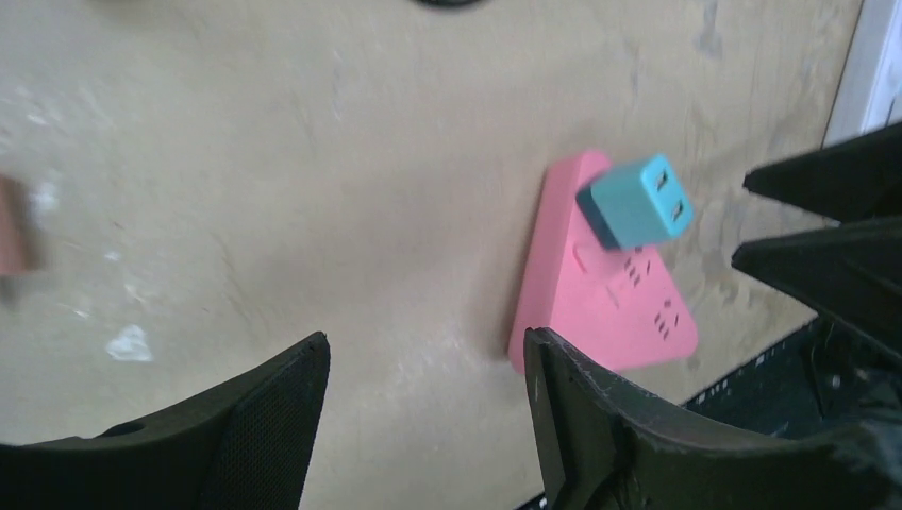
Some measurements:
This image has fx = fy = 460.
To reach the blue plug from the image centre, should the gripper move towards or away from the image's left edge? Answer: Away from
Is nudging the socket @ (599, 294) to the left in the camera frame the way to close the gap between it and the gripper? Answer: Yes
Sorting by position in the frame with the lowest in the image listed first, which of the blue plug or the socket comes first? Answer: The socket
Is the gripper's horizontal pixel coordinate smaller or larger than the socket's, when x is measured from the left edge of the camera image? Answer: Smaller
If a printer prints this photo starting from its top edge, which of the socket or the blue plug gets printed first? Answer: The blue plug
